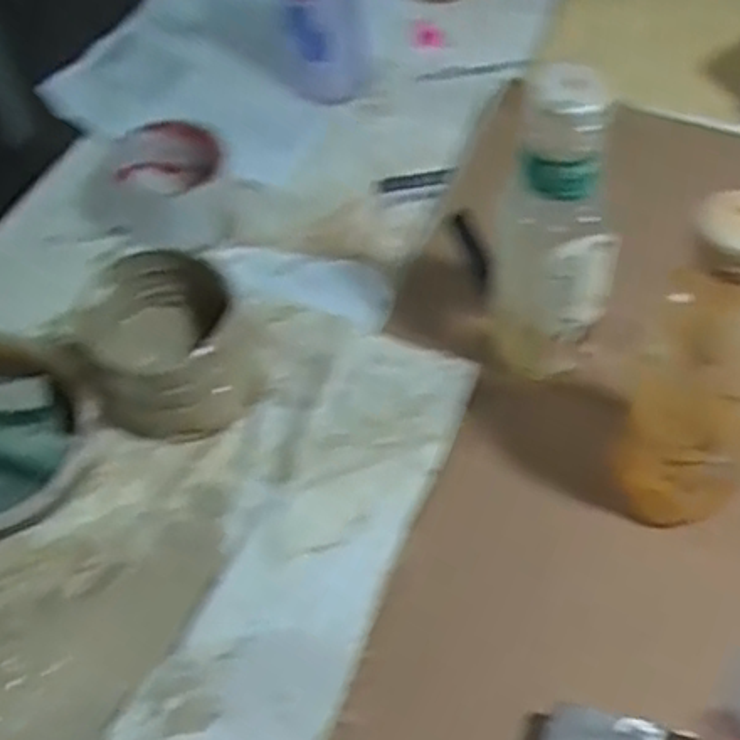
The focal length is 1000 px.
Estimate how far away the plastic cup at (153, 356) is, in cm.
59.0
